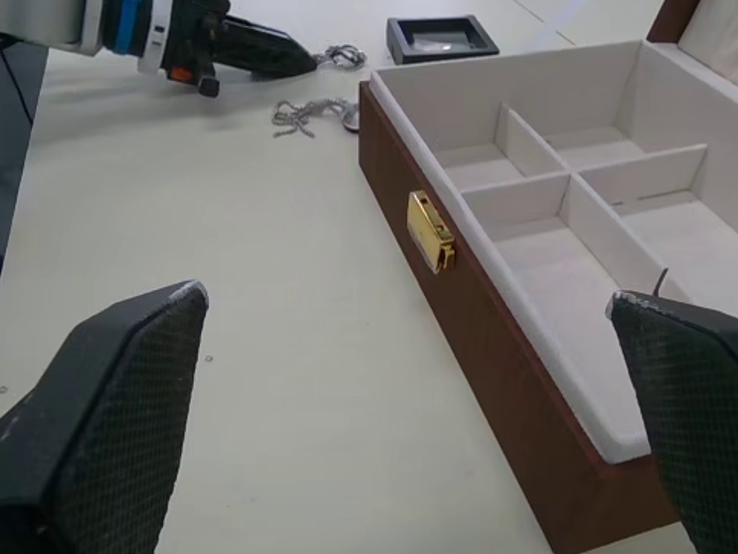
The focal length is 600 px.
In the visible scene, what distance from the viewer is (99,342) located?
7.2 cm

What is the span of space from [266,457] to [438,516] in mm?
62

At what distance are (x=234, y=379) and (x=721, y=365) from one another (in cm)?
18.7

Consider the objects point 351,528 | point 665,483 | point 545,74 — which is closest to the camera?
point 665,483

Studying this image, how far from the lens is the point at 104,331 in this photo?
2.91 inches

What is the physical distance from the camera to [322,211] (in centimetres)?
30.6

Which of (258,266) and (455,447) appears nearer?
(455,447)

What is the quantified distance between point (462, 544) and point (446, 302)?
8.9 centimetres

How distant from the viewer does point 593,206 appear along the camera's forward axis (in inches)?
10.56

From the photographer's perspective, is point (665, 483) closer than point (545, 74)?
Yes

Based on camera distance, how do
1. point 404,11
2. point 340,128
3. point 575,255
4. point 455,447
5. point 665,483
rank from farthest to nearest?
point 404,11 → point 340,128 → point 575,255 → point 455,447 → point 665,483

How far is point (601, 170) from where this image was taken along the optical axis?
28.4cm

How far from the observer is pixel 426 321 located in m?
0.25

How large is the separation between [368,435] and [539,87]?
0.714 ft

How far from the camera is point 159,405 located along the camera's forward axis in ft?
0.26

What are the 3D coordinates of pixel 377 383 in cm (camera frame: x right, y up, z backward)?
(0.3, -4.1, -23.2)

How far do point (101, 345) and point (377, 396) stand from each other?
0.539 ft

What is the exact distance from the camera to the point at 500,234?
283 millimetres

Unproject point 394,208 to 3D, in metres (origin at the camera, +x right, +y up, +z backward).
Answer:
(0.012, 0.033, -0.286)

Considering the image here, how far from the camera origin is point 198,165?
334mm

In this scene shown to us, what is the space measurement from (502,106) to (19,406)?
304mm

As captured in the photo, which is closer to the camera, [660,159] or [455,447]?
[455,447]

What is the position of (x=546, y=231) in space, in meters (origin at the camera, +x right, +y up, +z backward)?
(0.085, 0.022, -0.287)
